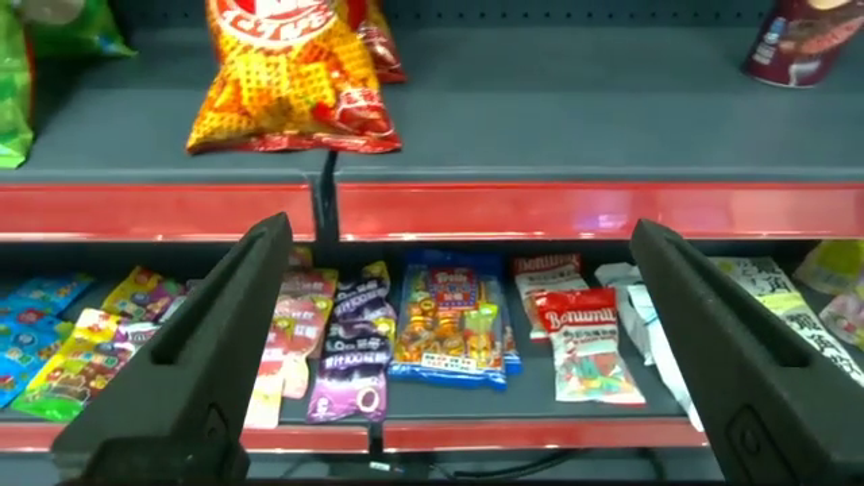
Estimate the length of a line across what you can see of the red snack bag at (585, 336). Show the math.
Real size: about 15.7 cm
Edge pixels: (575, 290), (601, 401)
Size in pixels = sqrt((601 - 575)^2 + (401 - 290)^2) = 114 px
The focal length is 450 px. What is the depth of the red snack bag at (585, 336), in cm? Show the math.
Distance from the camera = focal length * real size / size in pixels = 450 * 15.7 / 114 = 62.0 cm
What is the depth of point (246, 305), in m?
0.096
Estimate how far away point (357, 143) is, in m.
0.307
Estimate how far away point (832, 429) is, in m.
0.067
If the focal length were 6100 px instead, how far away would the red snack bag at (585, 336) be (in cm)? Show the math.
Distance from the camera = focal length * real size / size in pixels = 6100 * 15.7 / 114 = 840.1 cm
